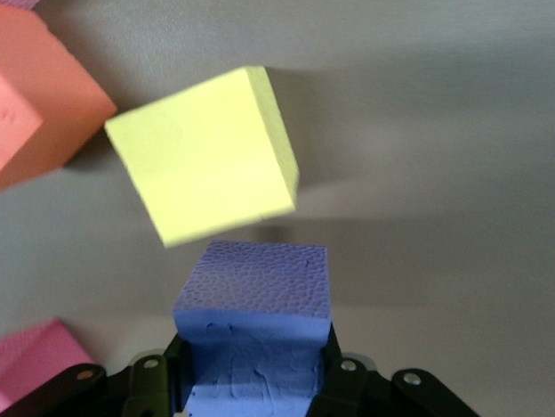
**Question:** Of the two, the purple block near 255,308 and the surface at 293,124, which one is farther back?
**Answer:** the surface at 293,124

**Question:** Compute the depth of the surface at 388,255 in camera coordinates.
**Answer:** roughly 22.1 cm

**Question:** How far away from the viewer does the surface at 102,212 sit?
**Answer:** roughly 22.6 cm

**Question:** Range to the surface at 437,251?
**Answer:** roughly 21.8 cm

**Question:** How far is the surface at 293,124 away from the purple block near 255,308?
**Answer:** roughly 11.2 cm

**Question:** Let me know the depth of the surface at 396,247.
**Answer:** roughly 21.9 cm

